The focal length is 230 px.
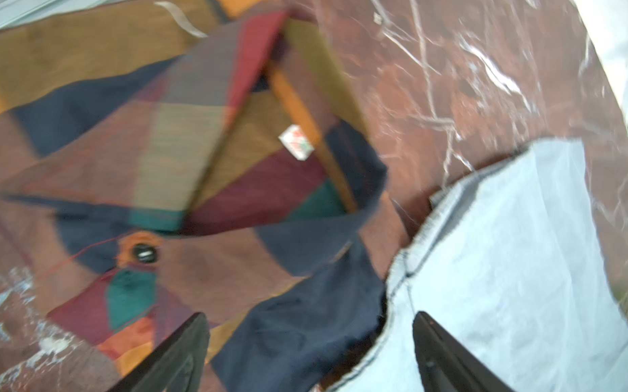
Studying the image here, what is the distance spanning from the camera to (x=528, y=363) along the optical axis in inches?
10.62

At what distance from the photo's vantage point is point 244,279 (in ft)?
0.400

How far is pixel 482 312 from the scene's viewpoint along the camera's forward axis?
24.9 cm

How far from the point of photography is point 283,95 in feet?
0.473

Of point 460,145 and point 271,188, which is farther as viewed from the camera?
point 460,145

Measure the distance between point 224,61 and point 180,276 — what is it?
10.6 cm

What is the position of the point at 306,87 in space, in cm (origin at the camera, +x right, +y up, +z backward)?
(-0.5, 6.4, -14.3)

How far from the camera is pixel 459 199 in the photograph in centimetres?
22.7

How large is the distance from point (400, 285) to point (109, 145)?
8.18 inches

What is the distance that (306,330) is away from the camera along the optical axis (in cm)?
15.6

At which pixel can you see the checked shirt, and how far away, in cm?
[197, 152], 11.1 cm

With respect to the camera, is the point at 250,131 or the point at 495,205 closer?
the point at 250,131

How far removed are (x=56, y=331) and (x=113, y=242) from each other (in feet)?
0.311

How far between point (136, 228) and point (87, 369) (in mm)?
117

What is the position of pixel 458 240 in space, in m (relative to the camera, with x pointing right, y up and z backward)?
(0.146, -0.042, -0.234)

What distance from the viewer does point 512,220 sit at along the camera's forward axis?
26.7cm

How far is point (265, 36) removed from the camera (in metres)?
0.120

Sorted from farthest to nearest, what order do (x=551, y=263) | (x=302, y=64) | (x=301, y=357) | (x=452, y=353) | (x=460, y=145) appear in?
(x=551, y=263) → (x=460, y=145) → (x=301, y=357) → (x=302, y=64) → (x=452, y=353)
